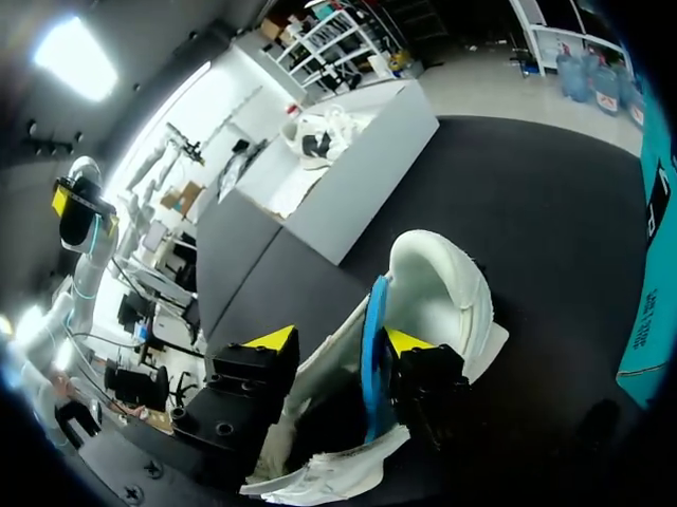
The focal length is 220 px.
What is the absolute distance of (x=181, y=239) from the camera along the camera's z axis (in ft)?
11.528

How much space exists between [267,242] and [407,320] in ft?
1.279

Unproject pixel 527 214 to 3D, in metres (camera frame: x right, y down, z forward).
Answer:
(0.186, -0.034, 0.164)

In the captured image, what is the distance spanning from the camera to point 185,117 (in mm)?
2970

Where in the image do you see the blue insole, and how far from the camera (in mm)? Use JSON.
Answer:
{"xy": [373, 349], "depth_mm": 97}

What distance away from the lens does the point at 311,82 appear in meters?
3.721

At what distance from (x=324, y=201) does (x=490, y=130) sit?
0.264m

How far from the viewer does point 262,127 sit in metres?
3.830

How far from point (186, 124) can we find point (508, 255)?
4.861 metres

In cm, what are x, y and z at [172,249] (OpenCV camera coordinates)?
(-320.6, 1.2, 342.4)

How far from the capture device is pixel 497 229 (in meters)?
0.181

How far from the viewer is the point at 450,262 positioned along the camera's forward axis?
8.1 cm

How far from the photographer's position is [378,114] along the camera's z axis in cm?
23.8

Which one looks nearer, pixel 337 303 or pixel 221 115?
pixel 337 303

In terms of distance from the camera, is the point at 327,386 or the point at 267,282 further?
the point at 267,282

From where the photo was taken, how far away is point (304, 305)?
29.5 centimetres

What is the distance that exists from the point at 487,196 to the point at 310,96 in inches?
194.81

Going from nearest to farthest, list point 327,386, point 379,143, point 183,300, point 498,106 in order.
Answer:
point 327,386 → point 379,143 → point 498,106 → point 183,300
